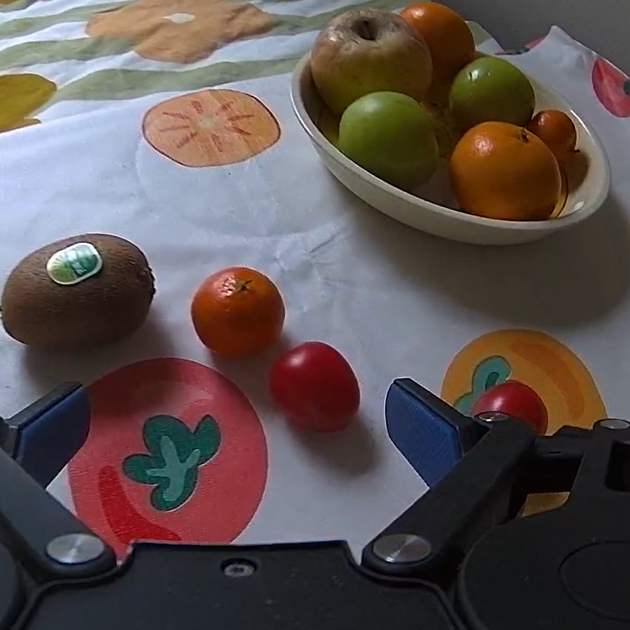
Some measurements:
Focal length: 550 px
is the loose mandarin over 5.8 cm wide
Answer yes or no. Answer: no
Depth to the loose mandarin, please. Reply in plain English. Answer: The loose mandarin has a depth from the camera of 21.0 cm.
